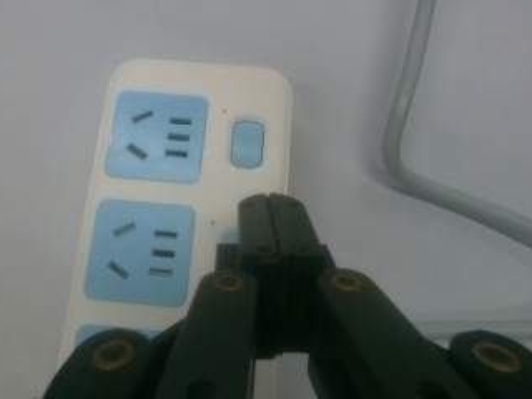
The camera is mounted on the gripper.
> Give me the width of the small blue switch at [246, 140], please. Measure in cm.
1.2
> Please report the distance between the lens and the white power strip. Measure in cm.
13.1
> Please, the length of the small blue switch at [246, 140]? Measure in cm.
1.8
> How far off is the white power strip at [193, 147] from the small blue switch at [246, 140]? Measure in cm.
1.9
